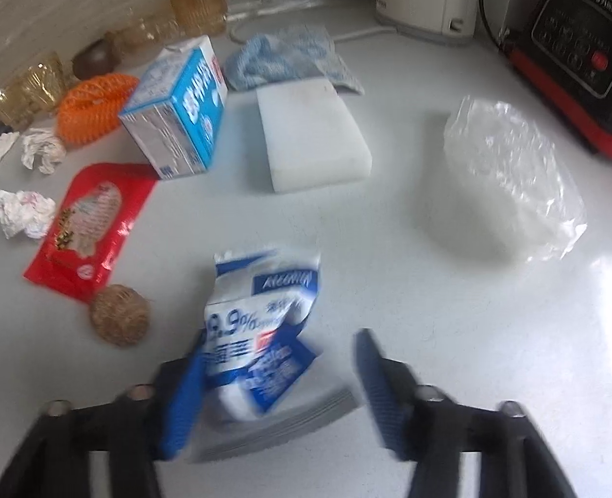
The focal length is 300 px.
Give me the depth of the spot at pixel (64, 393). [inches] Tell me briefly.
Depth: 4.8 inches.
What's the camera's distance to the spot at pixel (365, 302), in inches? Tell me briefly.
About 5.7 inches.
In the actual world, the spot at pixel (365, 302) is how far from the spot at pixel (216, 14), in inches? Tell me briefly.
Roughly 16.0 inches in a straight line.
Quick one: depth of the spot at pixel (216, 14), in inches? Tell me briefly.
11.9 inches, roughly.
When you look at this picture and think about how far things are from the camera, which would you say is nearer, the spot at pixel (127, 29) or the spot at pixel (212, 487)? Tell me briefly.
The spot at pixel (212, 487), by the look of it.
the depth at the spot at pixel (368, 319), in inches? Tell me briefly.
The depth is 5.5 inches.
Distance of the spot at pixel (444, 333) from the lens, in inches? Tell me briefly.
5.3 inches from the camera.
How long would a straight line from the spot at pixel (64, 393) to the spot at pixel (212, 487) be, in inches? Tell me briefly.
Roughly 4.3 inches in a straight line.
